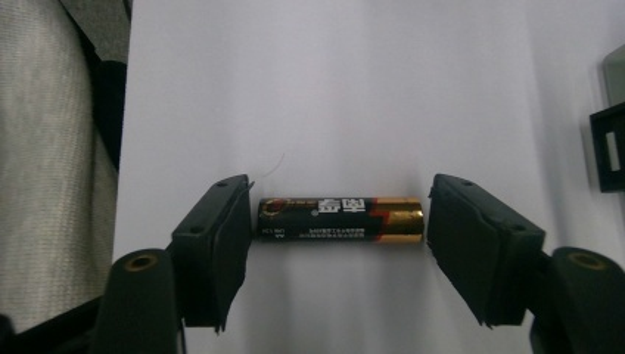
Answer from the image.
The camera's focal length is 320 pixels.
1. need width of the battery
1.2cm
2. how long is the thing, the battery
4.8cm
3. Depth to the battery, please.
9.4cm
